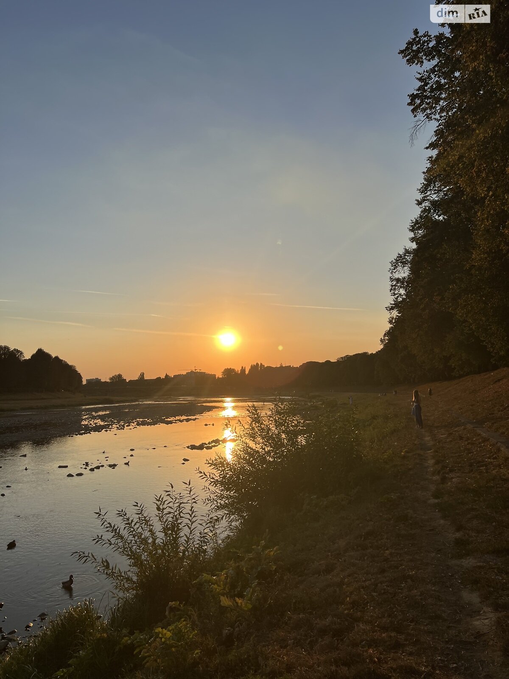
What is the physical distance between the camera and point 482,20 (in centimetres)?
1177

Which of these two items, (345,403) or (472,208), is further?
(345,403)

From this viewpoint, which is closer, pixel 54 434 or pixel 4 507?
pixel 4 507

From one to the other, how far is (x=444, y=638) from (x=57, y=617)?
22.5 ft

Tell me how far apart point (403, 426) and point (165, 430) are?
97.6ft

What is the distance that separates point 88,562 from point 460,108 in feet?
60.3

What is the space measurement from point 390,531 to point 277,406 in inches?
299

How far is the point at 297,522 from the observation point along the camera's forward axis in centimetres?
1252

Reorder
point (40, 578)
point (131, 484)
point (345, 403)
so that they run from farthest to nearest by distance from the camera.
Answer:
point (345, 403) > point (131, 484) > point (40, 578)

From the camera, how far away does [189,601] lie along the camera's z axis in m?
8.73

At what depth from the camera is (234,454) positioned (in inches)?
602

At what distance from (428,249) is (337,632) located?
2971 centimetres

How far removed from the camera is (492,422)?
20.5 m

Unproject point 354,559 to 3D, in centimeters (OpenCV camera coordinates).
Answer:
(194, 427, 889)

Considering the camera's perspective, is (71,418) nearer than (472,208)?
No

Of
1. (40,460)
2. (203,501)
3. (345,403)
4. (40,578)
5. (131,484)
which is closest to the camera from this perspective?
(40,578)

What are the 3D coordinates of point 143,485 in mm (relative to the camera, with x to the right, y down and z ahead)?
(-5084, 6698, 21047)

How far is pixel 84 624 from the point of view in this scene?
311 inches

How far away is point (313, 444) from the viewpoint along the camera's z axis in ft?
50.9

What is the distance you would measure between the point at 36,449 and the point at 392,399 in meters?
38.6

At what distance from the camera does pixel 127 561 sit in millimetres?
12141

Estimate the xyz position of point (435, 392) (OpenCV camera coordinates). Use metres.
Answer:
(21.69, 6.33, 55.06)

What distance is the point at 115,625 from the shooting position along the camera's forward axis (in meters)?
8.09
